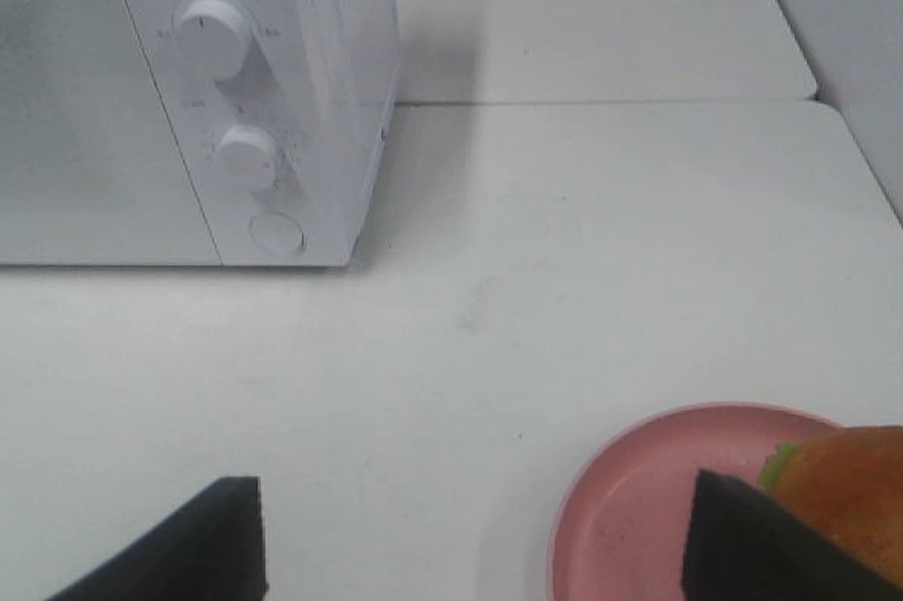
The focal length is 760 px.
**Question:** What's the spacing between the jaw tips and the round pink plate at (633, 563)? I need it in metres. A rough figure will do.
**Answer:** about 0.30 m

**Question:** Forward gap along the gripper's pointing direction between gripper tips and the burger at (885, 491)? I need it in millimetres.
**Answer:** about 162 mm

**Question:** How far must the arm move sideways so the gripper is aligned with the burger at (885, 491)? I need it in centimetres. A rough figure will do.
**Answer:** right by 17 cm

